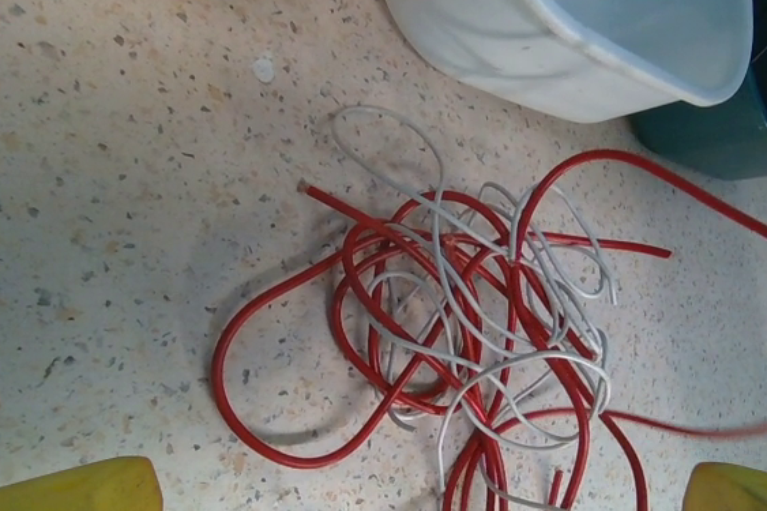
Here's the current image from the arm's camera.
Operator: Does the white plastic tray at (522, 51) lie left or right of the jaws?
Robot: right
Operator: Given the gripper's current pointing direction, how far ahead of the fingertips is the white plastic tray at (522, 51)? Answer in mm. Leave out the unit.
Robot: 121
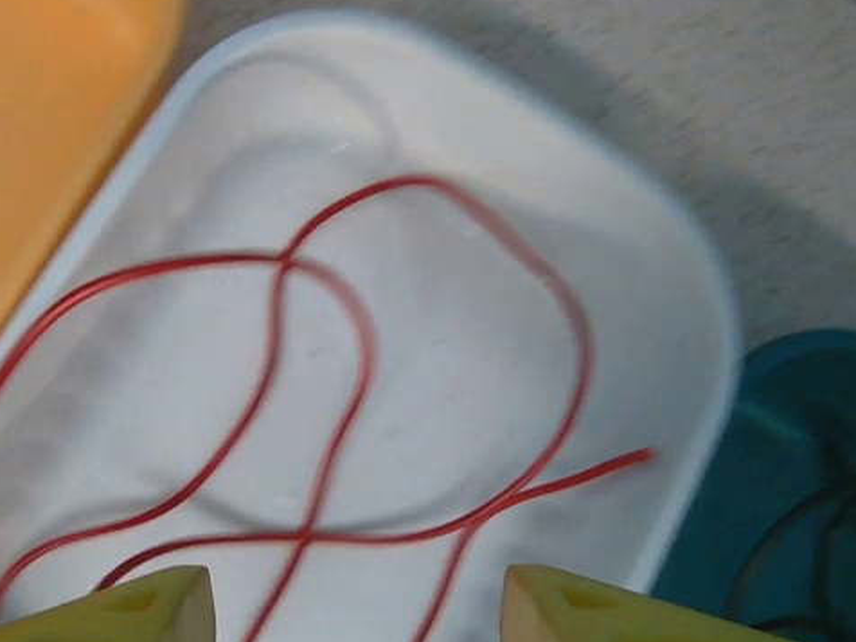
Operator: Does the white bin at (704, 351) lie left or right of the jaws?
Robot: right
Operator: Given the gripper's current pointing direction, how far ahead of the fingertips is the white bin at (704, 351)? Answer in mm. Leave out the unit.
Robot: 99
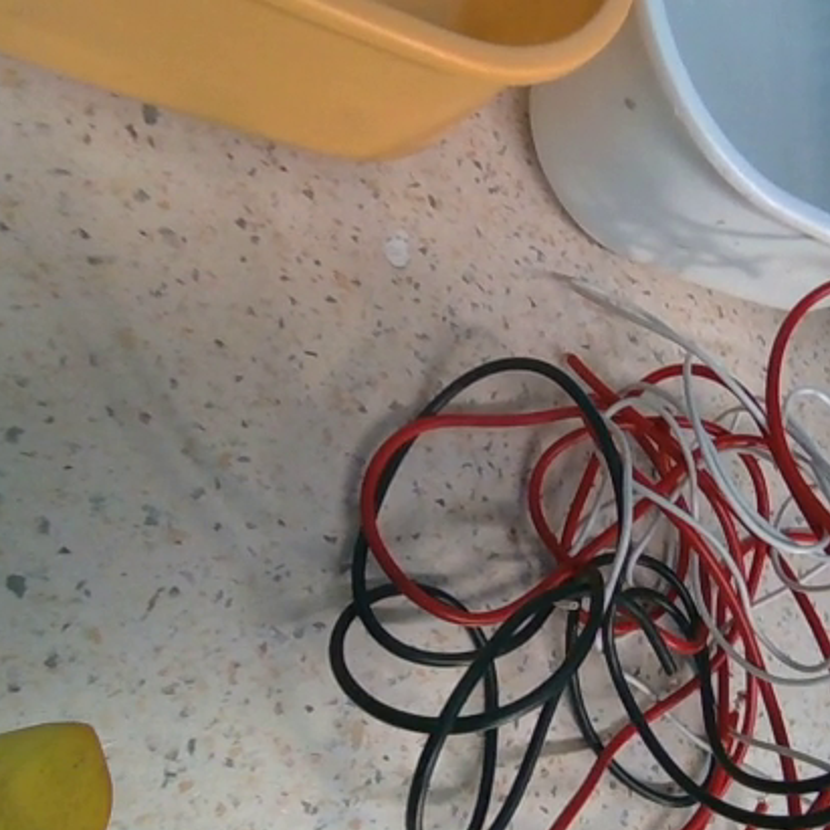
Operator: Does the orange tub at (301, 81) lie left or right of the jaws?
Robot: left
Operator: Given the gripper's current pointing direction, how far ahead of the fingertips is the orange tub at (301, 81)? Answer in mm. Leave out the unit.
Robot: 99
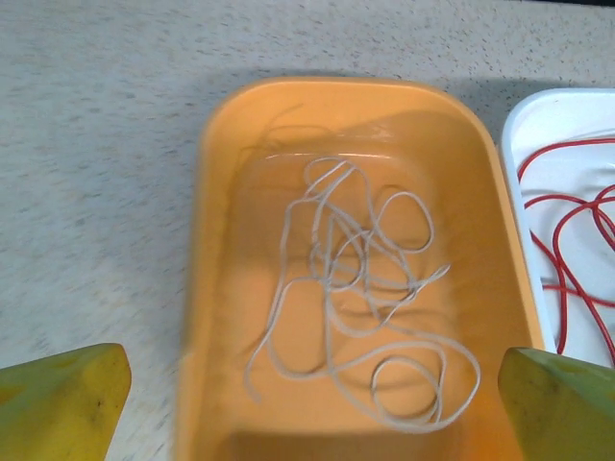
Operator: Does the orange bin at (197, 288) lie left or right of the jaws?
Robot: left
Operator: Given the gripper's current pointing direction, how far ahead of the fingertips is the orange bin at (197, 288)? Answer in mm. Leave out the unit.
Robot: 71
